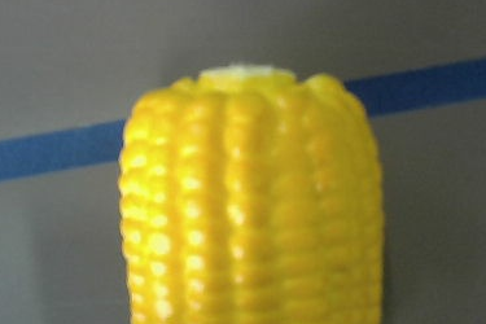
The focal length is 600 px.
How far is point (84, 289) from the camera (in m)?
0.16
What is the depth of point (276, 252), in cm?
9.9
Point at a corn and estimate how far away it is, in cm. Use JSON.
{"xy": [252, 193], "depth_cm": 9.7}
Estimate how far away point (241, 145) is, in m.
0.10
